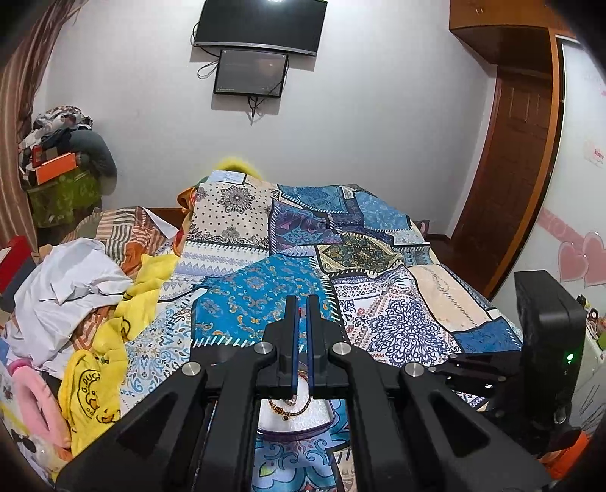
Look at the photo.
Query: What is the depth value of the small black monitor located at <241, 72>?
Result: Approx. 39.9 inches
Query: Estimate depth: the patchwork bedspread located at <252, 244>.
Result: Approx. 23.0 inches
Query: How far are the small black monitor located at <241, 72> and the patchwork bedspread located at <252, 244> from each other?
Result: Approx. 42.6 inches
